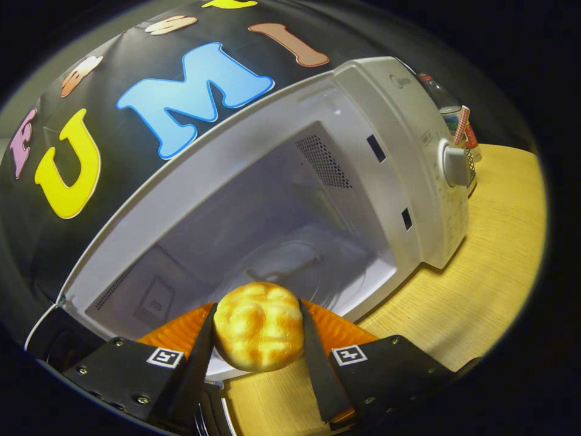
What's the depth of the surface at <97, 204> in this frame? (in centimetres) 32.6 centimeters.
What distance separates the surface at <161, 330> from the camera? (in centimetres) 7.5 centimeters.
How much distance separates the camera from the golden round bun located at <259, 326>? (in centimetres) 9.6 centimeters.
